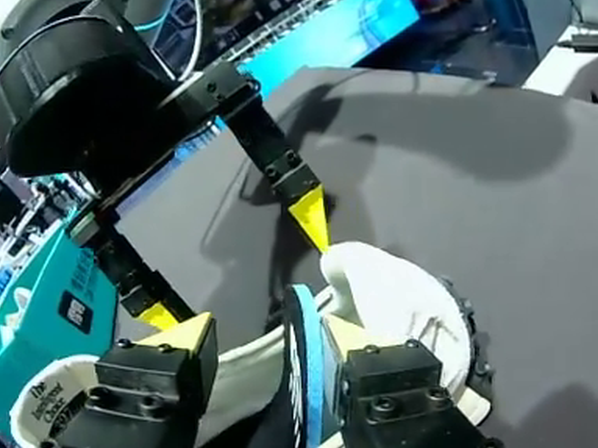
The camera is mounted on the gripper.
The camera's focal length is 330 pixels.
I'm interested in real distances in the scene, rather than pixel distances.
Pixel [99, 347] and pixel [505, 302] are 0.461 m apart.
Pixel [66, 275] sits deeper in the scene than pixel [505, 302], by 0.222 m.
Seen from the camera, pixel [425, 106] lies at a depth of 0.376 m.
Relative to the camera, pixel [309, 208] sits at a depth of 0.162 m.
